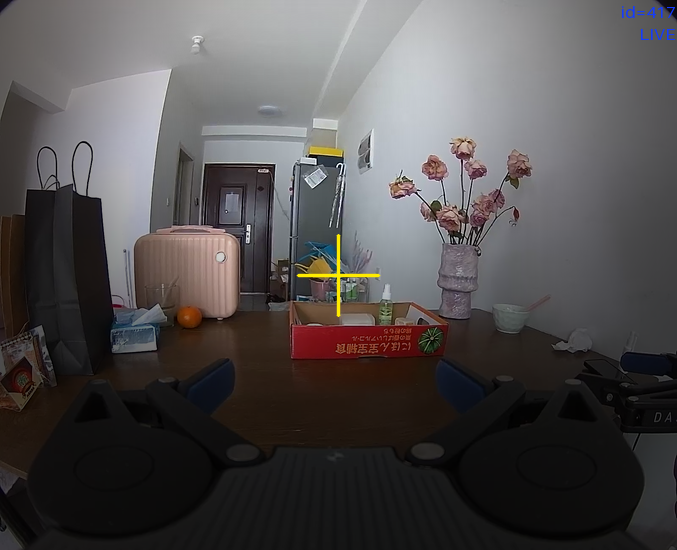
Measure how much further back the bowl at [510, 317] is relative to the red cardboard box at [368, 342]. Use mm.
about 176 mm
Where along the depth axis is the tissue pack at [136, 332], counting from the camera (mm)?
about 540 mm
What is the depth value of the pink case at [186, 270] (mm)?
about 778 mm
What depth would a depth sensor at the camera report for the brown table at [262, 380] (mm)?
about 500 mm
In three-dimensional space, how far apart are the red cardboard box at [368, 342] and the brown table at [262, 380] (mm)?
about 222 mm
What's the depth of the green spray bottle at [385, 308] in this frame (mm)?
about 779 mm
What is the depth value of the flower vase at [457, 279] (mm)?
about 946 mm
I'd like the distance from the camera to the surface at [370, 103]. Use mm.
about 2500 mm
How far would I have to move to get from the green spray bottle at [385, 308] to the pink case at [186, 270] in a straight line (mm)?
about 529 mm
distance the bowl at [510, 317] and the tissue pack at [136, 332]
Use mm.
about 925 mm
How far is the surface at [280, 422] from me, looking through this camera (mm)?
about 381 mm
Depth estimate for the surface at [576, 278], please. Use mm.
about 697 mm
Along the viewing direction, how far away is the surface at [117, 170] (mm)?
about 2412 mm
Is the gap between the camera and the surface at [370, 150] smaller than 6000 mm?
yep
